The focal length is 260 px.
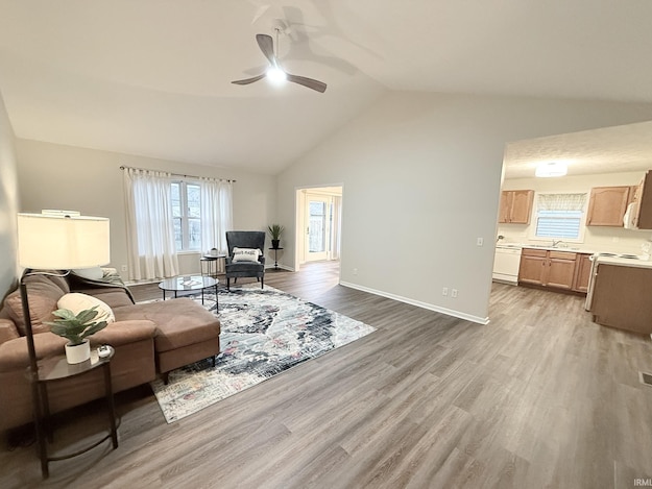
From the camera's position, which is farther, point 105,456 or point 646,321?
point 646,321

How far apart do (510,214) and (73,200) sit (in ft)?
28.8

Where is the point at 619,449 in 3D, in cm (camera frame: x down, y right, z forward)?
(134, 191, 173)

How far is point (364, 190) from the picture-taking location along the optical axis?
5.01m

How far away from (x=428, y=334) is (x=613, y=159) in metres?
3.88

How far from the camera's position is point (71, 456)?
1480 millimetres

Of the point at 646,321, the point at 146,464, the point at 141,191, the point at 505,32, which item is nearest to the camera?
the point at 146,464

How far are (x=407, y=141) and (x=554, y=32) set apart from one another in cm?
246

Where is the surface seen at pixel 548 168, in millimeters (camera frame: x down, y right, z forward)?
(-1168, 3404, 4072)

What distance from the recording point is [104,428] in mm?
1769

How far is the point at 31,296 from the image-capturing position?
182cm

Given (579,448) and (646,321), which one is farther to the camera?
(646,321)

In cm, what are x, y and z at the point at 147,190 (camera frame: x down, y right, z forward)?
(-105, -345, 511)

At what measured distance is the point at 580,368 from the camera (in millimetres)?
2687

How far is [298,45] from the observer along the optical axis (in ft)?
9.79

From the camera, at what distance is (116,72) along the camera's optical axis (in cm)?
300

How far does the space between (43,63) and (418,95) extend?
460cm

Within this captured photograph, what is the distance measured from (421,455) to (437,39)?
3197 millimetres

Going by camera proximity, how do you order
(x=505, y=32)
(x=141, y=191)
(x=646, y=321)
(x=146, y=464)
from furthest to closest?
(x=141, y=191) → (x=646, y=321) → (x=505, y=32) → (x=146, y=464)

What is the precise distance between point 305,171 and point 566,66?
4721 mm

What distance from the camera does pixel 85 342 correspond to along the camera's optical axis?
1.61 m

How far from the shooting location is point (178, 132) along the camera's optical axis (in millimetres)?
4439
